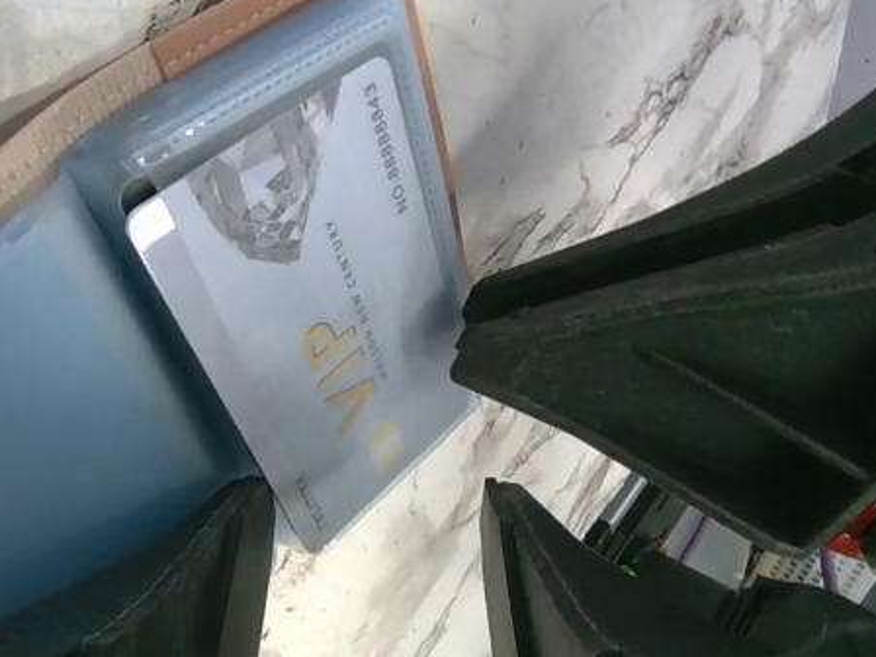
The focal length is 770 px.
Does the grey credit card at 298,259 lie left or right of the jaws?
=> Left
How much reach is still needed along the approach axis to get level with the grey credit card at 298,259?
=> 2.1 cm
